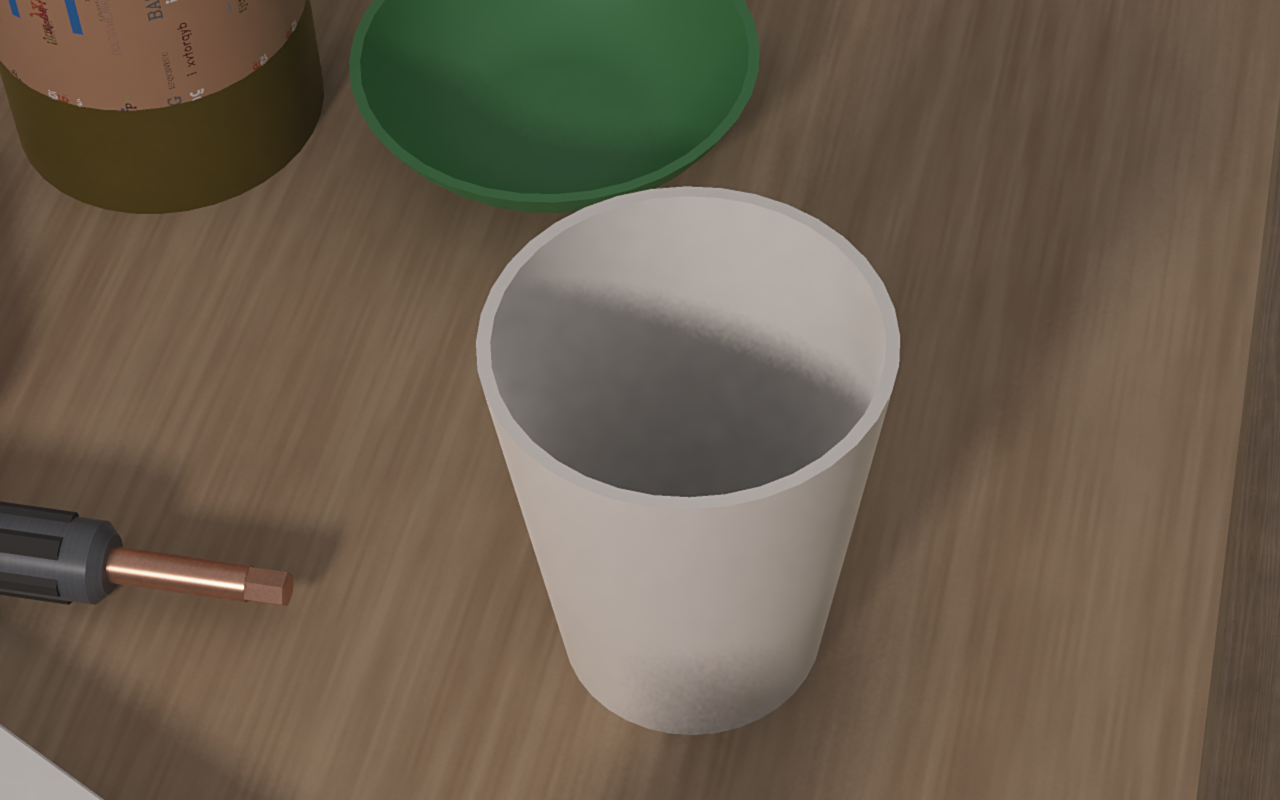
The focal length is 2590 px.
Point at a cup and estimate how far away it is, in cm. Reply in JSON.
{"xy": [689, 403], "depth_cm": 61.3}
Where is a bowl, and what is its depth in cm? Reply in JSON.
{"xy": [552, 92], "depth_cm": 73.8}
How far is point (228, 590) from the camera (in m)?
0.619
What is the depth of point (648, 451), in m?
0.621
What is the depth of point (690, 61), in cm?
73.5
